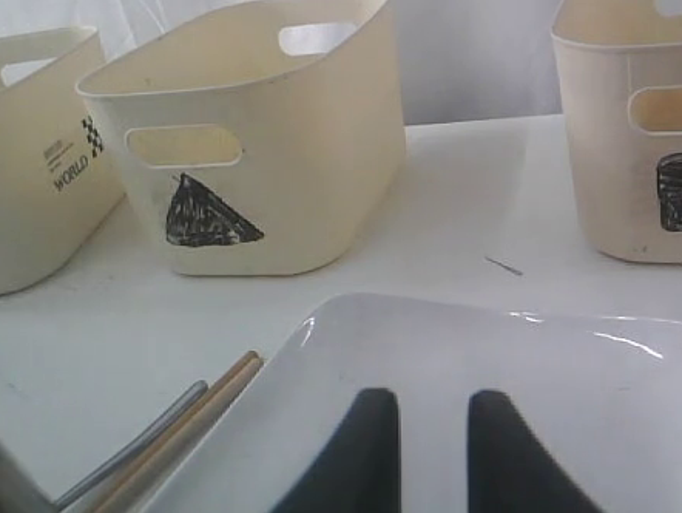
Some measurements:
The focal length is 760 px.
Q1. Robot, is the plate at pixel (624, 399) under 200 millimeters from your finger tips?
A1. no

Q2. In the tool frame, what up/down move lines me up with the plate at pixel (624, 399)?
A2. down by 142 millimeters

